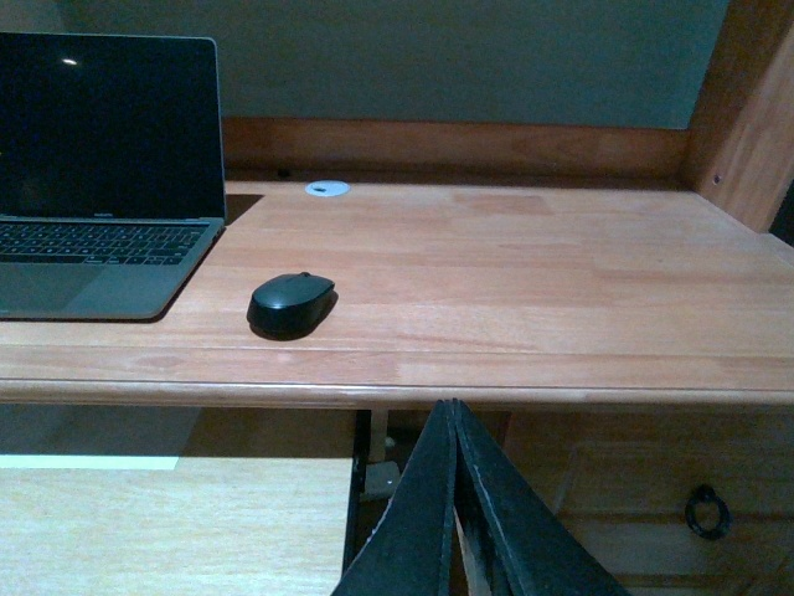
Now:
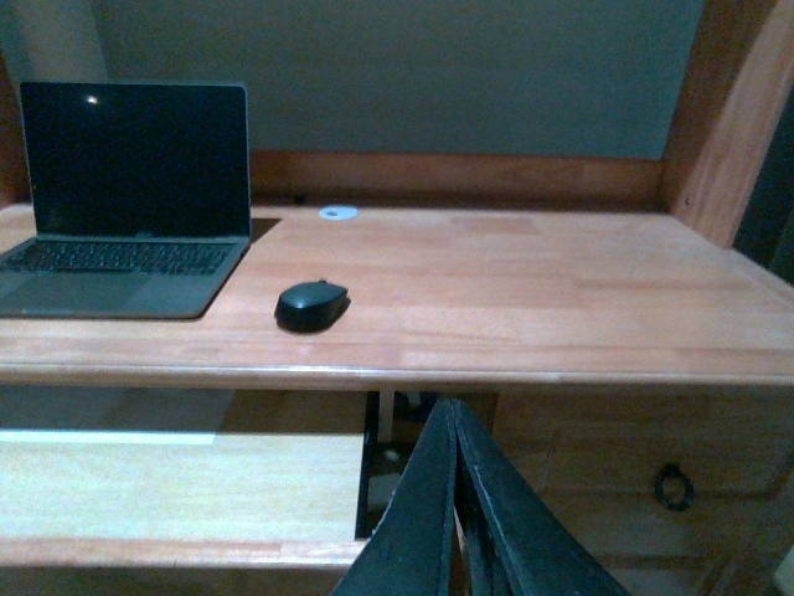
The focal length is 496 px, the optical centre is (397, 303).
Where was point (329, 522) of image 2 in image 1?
[309, 574]
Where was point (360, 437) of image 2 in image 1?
[348, 461]
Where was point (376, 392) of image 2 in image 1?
[367, 411]
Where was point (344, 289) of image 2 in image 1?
[330, 284]
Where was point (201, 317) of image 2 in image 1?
[161, 318]
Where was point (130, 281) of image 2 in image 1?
[80, 272]
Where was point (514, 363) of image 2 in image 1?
[530, 377]
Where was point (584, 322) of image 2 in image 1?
[610, 323]
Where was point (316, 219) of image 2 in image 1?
[302, 195]
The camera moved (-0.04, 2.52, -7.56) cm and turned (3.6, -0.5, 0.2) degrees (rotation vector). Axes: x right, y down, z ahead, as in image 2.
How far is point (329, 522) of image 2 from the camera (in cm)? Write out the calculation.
In image 1: (309, 574)
Lens distortion: small
With the camera's turn undone = (309, 574) rotated by (-3.6, 0.5, -0.2) degrees = (311, 616)
Disparity in y = 616 - 522 = 94 px
Pixels from centre = 616 - 303 = 313 px
Depth = (focal length × move down - pixels from centre × move ahead) / disparity = (496 × 2.52 - 313 × (-7.56)) / 94 = (1249.92 - (-2366.28)) / 94 = 3616.2 / 94 = 38.5 cm
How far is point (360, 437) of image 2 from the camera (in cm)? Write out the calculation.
In image 1: (348, 461)
Lens distortion: small
With the camera's turn undone = (348, 461) rotated by (-3.6, 0.5, -0.2) degrees = (352, 496)
Disparity in y = 496 - 437 = 59 px
Pixels from centre = 496 - 303 = 193 px
Depth = (focal length × move down - pixels from centre × move ahead) / disparity = (496 × 2.52 - 193 × (-7.56)) / 59 = (1249.92 - (-1459.08)) / 59 = 2709 / 59 = 45.9 cm
